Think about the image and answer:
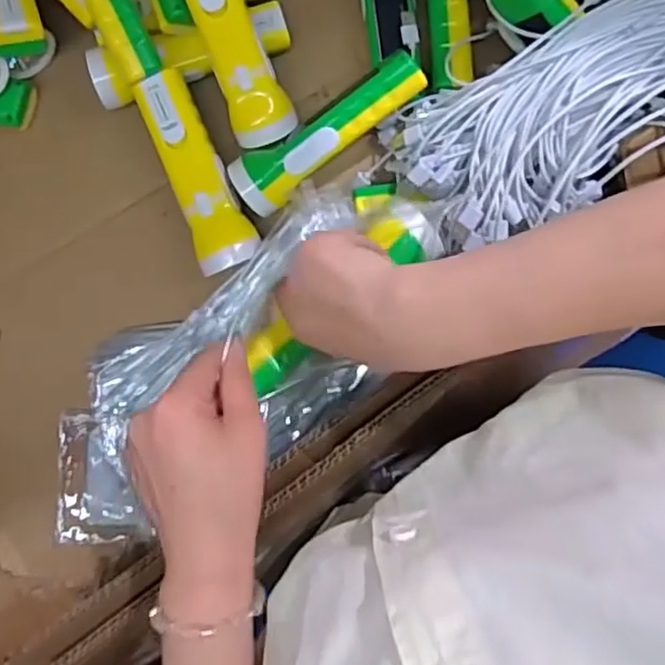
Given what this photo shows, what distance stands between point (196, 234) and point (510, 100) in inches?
10.00

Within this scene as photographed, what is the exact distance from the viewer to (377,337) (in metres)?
0.338

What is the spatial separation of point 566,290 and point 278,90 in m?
0.307

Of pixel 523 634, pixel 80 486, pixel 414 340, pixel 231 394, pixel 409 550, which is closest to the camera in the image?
pixel 523 634

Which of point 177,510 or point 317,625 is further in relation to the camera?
point 177,510

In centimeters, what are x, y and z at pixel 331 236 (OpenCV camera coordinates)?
(-0.1, -5.7, 37.0)

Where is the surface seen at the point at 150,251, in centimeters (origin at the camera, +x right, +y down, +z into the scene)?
(-17.4, -8.0, 60.7)

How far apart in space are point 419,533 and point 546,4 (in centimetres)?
34.6

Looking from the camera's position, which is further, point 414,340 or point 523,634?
point 414,340

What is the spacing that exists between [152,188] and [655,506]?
18.97 inches

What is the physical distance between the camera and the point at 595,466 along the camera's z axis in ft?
0.894

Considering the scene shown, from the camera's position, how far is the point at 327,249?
1.170ft

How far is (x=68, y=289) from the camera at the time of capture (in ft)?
1.908

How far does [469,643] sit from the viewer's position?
225 millimetres

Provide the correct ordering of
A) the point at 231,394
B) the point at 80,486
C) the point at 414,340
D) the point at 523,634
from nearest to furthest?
the point at 523,634
the point at 414,340
the point at 231,394
the point at 80,486

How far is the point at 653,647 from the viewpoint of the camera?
0.194 meters

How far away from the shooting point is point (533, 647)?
0.213 metres

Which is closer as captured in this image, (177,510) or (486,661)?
(486,661)

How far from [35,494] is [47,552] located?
0.047 meters

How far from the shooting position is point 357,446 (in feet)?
1.371

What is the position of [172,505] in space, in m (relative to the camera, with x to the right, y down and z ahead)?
(-0.079, 0.081, 0.332)

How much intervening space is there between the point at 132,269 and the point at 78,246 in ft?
0.177

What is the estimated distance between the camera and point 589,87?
1.328 feet
